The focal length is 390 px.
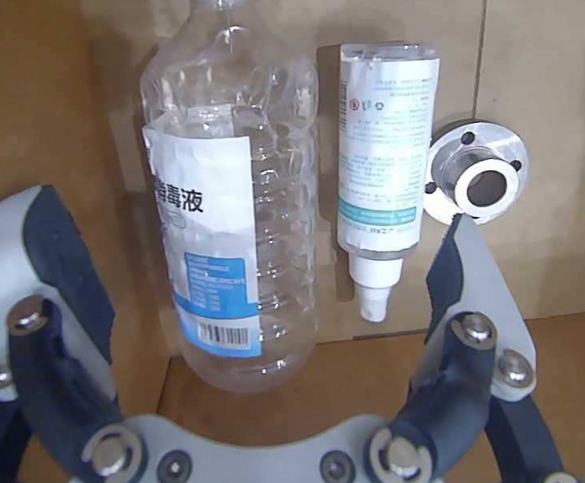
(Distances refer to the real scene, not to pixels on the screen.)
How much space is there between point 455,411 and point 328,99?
15.1 centimetres

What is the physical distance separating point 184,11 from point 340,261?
15.6 centimetres

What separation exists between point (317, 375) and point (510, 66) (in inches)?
7.68

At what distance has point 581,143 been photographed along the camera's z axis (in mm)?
207

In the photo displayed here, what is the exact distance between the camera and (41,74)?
132 mm

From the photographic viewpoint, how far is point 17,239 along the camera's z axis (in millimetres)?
86

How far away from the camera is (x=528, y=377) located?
0.273 ft

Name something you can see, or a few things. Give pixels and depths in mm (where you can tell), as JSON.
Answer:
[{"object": "clear bottle", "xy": [230, 188]}, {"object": "spray bottle", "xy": [387, 149], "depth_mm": 160}, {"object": "metal flange", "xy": [476, 170], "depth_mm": 184}]

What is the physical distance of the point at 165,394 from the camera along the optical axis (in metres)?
0.234

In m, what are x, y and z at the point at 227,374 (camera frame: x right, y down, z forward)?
(-0.029, 0.059, 0.177)

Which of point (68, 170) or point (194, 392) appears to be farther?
point (194, 392)

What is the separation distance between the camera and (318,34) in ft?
0.561

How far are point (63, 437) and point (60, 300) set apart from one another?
3.3 centimetres

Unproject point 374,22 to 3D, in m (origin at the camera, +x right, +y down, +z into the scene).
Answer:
(0.039, -0.101, 0.171)

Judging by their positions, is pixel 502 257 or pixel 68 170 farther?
pixel 502 257

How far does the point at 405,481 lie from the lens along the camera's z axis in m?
0.059

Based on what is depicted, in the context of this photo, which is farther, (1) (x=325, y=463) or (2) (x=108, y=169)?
(2) (x=108, y=169)

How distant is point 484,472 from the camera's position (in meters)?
0.189
